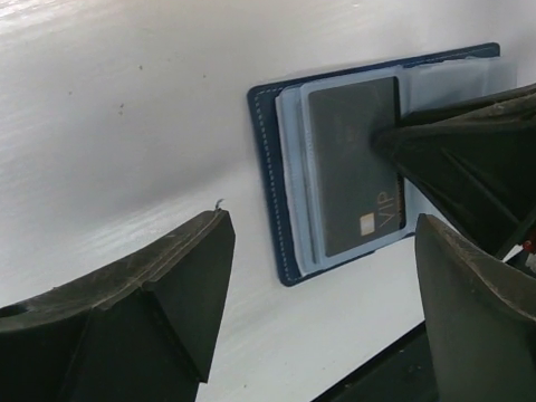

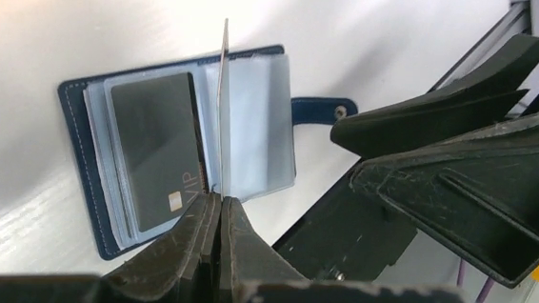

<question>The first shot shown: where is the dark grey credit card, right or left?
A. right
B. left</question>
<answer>A</answer>
